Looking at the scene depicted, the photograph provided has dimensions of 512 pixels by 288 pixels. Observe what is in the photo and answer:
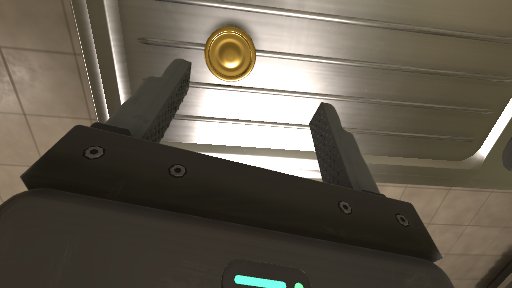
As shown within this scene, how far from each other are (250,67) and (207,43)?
0.05 metres

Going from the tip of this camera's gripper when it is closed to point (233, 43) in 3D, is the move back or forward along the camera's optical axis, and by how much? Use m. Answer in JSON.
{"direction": "forward", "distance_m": 0.099}

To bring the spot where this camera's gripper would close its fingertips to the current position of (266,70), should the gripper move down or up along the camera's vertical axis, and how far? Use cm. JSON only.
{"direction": "up", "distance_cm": 5.9}

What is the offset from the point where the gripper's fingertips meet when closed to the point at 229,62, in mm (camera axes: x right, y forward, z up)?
(-30, 107, 61)

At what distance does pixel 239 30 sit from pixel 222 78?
55 millimetres

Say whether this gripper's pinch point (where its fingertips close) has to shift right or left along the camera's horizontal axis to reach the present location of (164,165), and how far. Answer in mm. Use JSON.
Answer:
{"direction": "left", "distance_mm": 24}

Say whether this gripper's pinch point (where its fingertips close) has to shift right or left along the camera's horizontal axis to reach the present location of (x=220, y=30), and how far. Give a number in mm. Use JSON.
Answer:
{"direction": "left", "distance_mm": 38}

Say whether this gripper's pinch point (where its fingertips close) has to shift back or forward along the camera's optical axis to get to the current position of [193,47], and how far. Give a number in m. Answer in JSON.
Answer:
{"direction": "forward", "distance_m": 0.109}

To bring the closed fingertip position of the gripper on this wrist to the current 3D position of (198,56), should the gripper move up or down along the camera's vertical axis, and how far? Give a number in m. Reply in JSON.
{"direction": "up", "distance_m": 0.072}

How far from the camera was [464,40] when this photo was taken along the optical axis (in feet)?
0.89

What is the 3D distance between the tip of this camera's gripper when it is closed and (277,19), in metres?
0.15

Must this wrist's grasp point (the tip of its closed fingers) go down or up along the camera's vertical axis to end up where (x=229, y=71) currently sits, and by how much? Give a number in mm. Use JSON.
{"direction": "up", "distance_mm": 53}

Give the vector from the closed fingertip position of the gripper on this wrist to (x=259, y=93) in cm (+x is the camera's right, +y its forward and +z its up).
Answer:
(0.5, 13.9, 3.3)

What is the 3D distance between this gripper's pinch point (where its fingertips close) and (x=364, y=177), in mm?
84

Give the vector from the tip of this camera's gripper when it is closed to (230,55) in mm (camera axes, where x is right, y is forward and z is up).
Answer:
(-29, 103, 68)

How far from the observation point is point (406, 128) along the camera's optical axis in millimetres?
323

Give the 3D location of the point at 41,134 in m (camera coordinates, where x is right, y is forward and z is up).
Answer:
(-1.190, 1.228, 0.053)

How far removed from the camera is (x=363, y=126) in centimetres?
31.8

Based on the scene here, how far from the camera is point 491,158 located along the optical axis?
347 millimetres

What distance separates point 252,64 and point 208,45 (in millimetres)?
53
